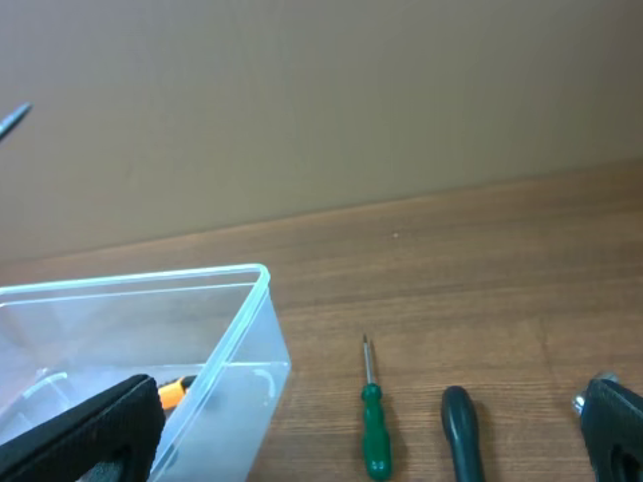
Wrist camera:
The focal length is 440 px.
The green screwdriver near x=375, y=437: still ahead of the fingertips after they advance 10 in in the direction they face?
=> No.
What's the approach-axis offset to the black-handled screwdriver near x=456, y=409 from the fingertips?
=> 5.6 in.
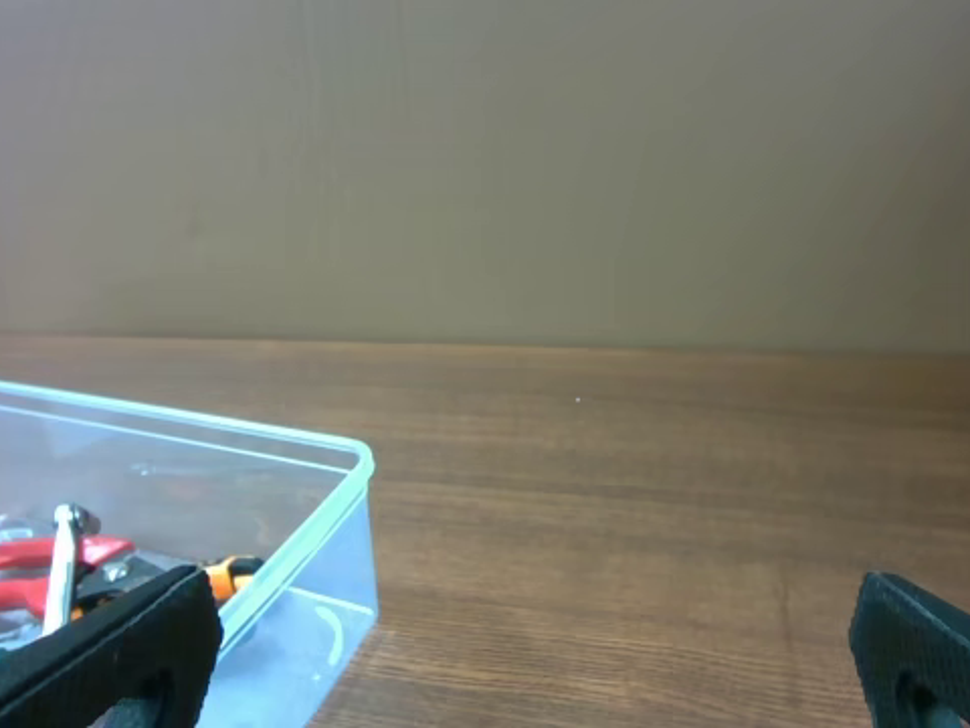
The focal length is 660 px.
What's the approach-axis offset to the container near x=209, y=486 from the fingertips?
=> 9.5 in.
